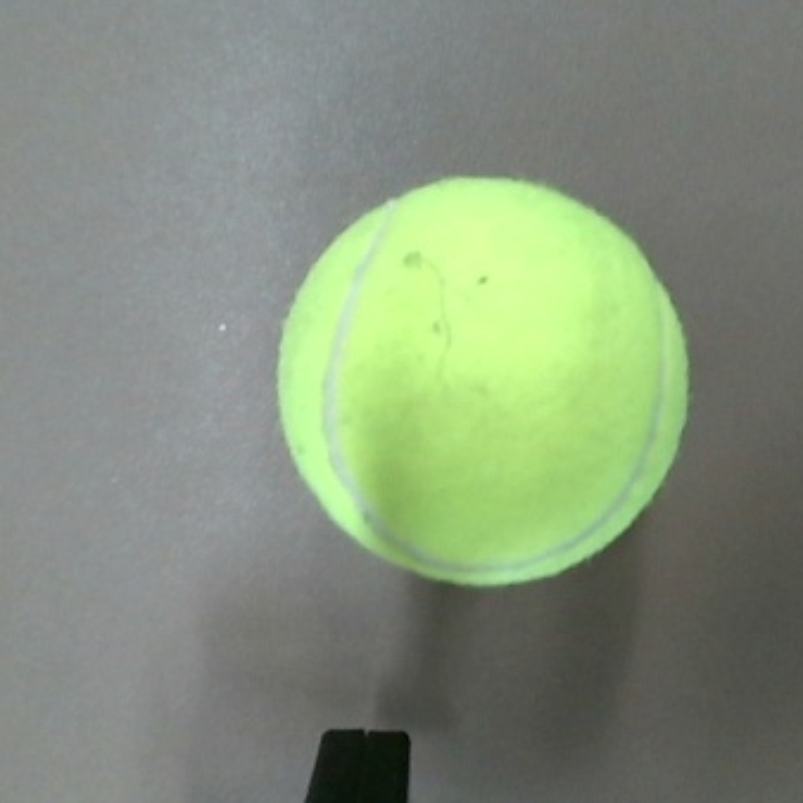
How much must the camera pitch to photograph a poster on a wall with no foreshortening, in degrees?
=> 87°.
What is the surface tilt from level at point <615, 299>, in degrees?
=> 37°.
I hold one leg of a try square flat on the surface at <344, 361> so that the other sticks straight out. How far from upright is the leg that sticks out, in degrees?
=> 30°.
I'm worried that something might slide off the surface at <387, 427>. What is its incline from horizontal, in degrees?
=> 18°.
